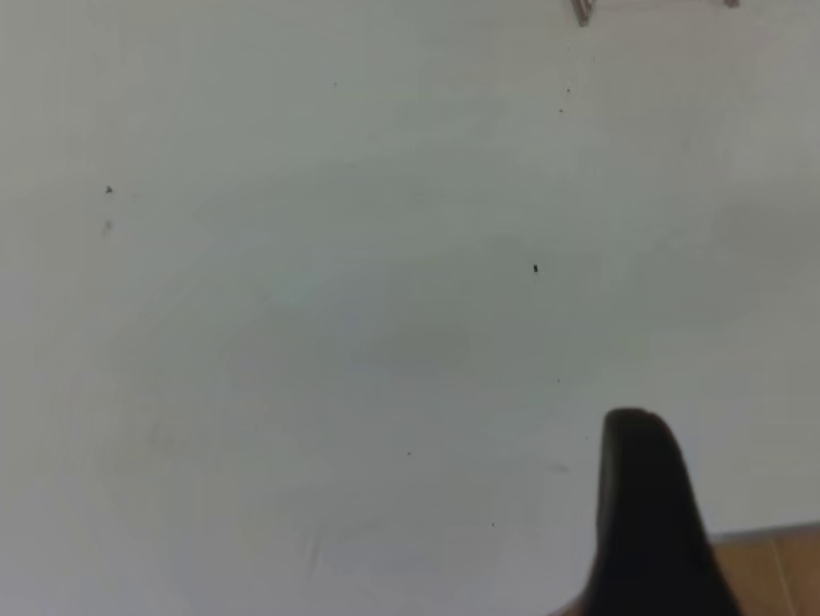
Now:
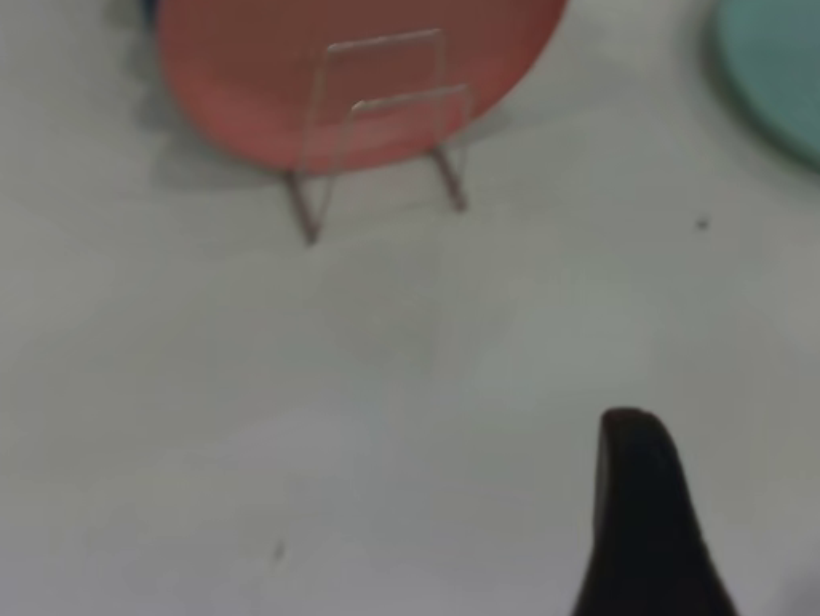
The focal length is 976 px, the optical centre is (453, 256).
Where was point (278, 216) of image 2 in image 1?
out of view
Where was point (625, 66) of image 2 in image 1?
out of view
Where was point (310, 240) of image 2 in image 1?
[583, 23]
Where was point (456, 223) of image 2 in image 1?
[726, 18]
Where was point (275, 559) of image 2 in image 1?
[529, 281]
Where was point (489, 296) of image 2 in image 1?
[752, 85]
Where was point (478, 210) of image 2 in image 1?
[749, 9]
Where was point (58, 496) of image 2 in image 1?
[349, 206]
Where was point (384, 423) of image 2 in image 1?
[637, 184]
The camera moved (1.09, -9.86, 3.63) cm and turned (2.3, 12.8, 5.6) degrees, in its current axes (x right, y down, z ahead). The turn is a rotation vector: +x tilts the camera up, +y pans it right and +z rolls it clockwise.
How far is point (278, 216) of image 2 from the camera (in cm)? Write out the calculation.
Match in image 1: out of view, so can't triangulate
Depth by eye ≈ 51.4 cm
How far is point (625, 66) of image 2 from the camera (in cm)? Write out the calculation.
Match in image 1: out of view, so can't triangulate
Depth by eye ≈ 60.6 cm
